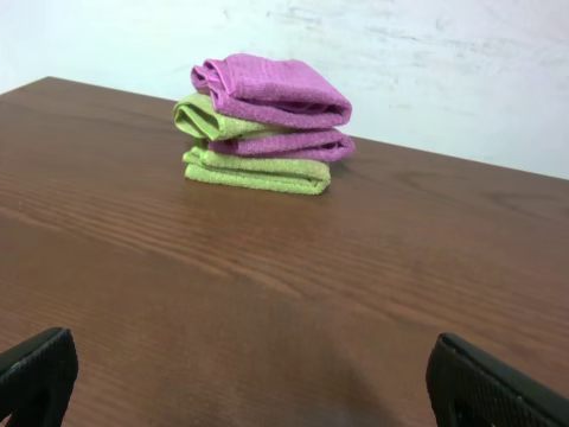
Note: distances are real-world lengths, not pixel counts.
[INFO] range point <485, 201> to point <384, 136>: 0.199 meters
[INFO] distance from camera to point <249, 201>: 0.414 meters
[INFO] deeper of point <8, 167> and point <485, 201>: Point <485, 201>
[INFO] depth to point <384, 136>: 0.632 meters
